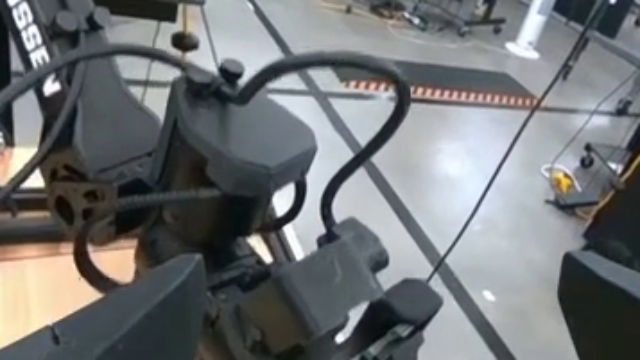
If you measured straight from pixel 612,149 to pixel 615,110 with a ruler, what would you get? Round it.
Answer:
0.7 m.
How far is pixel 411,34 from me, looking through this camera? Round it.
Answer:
4.1 m.
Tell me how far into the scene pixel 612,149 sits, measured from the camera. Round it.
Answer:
3.0 m.
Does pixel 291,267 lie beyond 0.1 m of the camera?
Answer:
Yes.
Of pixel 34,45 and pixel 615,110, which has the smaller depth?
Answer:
Pixel 34,45.
